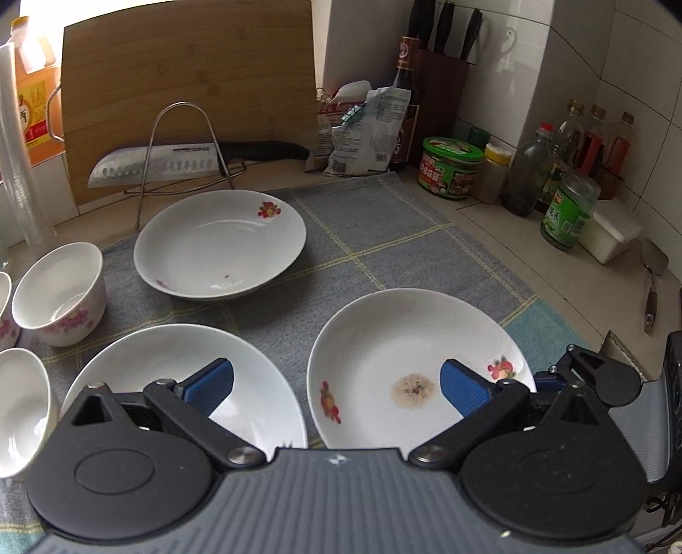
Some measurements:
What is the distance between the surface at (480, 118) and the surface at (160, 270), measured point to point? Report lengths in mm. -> 584 millimetres
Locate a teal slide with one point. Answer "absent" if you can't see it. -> absent
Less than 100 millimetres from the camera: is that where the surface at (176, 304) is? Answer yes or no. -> no
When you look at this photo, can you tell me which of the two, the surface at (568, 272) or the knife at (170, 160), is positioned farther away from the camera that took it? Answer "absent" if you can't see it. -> the surface at (568, 272)
